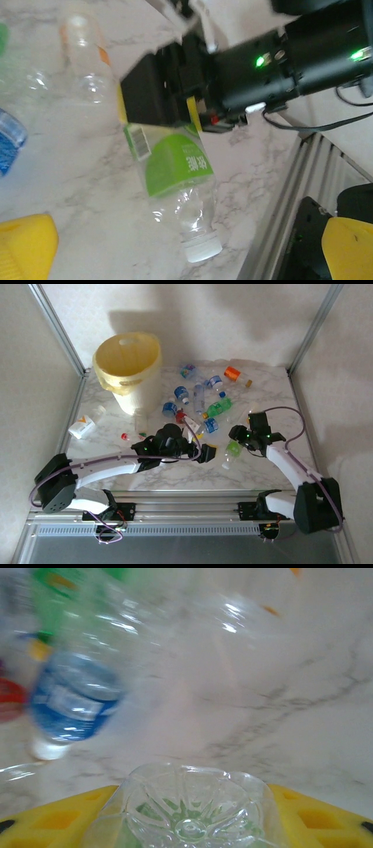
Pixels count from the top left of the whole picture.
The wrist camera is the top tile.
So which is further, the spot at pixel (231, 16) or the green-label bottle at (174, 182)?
the spot at pixel (231, 16)
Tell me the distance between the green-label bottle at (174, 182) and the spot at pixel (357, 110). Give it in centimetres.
48.7 cm
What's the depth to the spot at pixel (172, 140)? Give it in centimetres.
22.4 cm
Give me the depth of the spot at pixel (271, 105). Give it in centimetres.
20.5 cm
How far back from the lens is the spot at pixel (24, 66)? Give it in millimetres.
345 mm
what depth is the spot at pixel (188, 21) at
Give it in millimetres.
227 mm
